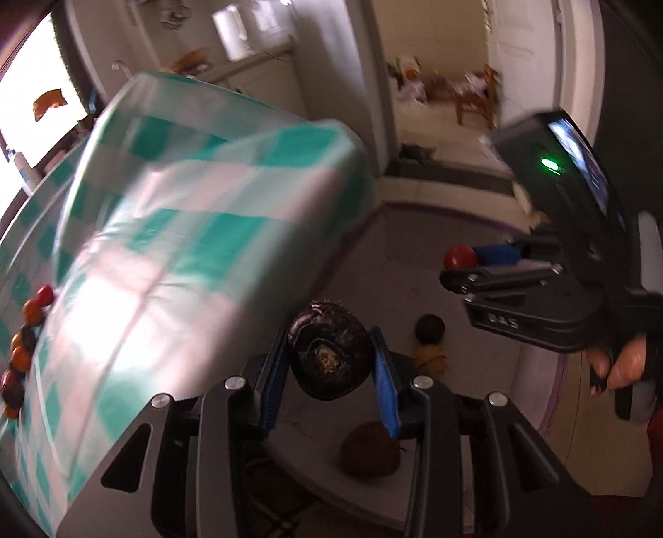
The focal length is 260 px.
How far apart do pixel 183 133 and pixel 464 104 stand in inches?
84.38

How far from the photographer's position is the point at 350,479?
19.4cm

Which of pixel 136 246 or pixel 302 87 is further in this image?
pixel 302 87

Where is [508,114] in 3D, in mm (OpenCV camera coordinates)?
(1232, -1095, 1181)

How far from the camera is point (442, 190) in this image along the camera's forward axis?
1.104 meters

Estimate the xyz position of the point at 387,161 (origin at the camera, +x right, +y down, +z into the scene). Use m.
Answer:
(0.317, -0.613, 1.296)

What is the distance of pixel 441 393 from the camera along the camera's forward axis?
0.068 meters

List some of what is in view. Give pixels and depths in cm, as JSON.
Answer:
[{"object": "brown fruit", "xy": [368, 453], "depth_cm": 20.1}, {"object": "green-and-white checked cloth", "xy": [199, 231], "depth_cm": 16.1}]

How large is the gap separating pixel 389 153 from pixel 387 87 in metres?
0.391

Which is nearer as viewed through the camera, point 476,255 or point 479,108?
point 476,255

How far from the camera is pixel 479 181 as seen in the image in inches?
43.06

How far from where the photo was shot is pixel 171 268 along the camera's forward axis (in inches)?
5.72

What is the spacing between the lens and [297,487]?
0.167 meters

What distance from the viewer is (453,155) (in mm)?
1275

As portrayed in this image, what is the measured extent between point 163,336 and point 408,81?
2698 mm

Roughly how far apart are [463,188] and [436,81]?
1640 mm

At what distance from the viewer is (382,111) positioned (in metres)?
1.055

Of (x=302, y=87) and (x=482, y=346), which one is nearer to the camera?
(x=482, y=346)
